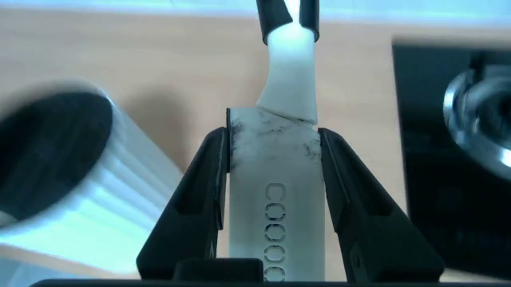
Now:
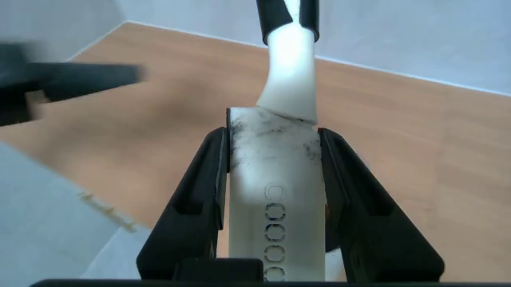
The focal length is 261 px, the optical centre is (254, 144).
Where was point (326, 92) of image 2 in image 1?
[180, 51]
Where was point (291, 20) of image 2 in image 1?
moved
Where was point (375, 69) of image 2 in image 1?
[226, 18]
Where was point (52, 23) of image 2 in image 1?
out of view
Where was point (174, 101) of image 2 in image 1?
[6, 92]
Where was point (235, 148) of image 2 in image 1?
moved
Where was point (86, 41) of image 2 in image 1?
out of view
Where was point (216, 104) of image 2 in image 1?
[58, 86]
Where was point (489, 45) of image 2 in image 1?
out of view
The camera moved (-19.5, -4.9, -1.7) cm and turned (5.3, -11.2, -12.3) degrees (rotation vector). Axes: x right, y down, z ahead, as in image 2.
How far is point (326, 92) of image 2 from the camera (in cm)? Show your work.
Same point in image 1: (180, 51)
Lens distortion: small
Corrected for the turn = (180, 51) rotated by (-5.3, 11.2, 12.3) degrees = (251, 72)
Parallax in x = 251 - 326 = -75 px
Pixels from centre = 251 - 254 = -3 px
Depth = (focal length * move right - pixels from centre * move ahead) / parallax = (261 * (-19.5) - (-3) * (-1.7)) / (-75) = (-5089.5 - 5.1) / (-75) = -5094.6 / (-75) = 67.9 cm
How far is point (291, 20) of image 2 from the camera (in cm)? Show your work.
Same point in image 1: it moved, so can't triangulate
Depth: about 13.2 cm
